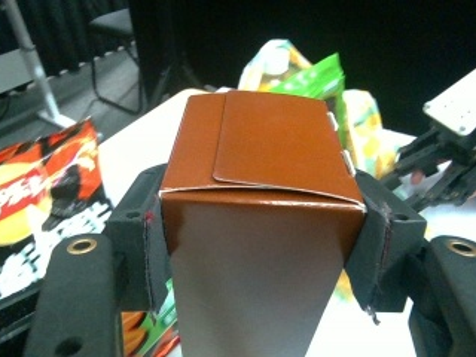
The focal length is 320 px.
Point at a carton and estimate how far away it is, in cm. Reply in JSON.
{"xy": [264, 207], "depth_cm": 7.9}
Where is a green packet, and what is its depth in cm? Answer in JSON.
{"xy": [317, 84], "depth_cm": 34.3}
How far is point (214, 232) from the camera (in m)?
0.08
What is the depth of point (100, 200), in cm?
24.3
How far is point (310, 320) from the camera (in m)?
0.11
